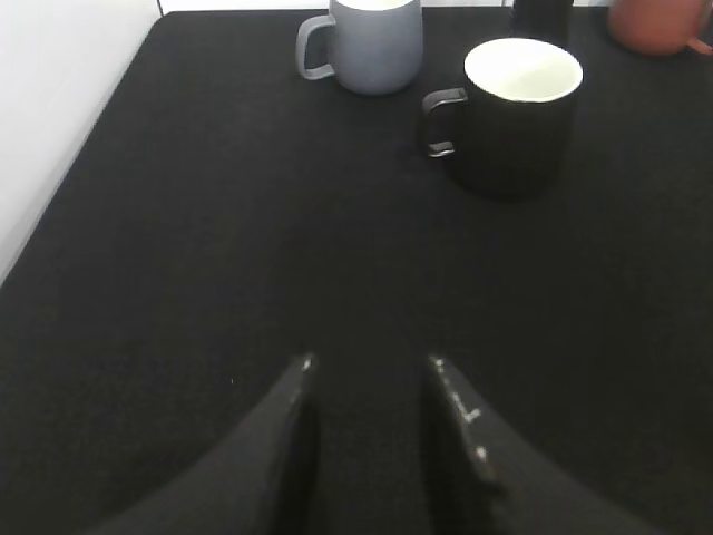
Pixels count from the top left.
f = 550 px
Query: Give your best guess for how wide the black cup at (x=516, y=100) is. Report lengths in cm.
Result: 10.5 cm.
